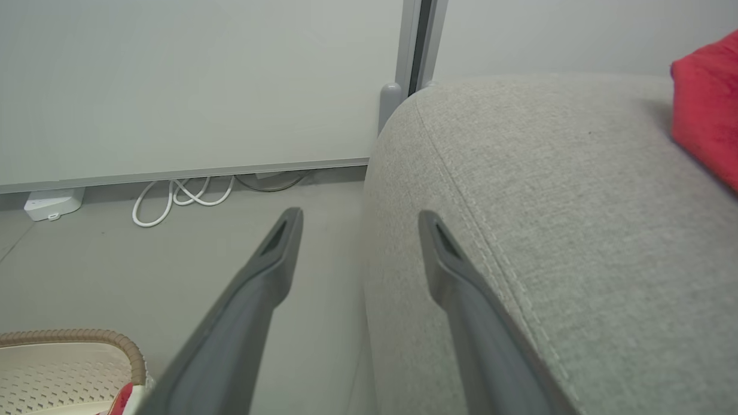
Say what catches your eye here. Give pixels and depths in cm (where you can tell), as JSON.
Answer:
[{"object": "plain red cloth", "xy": [712, 110]}, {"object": "white box", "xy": [51, 204], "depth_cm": 55.5}, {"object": "seat", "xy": [581, 229], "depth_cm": 12.7}]

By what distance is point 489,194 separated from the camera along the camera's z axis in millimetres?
158

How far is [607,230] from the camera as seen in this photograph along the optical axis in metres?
0.12

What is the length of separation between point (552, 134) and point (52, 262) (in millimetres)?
763

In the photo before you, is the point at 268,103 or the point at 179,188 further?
the point at 179,188

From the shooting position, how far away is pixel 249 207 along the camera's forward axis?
2.033ft

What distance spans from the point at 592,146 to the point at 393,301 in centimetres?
15.1

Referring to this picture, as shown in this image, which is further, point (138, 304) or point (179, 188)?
point (179, 188)

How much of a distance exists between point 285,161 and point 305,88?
6.29 inches

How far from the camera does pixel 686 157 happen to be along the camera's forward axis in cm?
15.1

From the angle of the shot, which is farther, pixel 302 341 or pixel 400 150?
pixel 302 341

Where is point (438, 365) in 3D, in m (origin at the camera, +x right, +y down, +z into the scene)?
(0.032, 0.074, 0.138)

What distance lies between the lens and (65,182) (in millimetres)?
536

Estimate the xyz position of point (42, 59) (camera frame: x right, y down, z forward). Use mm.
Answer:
(-489, -222, 395)

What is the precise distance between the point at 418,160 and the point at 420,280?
0.288 ft

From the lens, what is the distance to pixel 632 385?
8.8 centimetres

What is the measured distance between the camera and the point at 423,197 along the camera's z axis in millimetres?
189

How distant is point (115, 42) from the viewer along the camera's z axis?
403mm
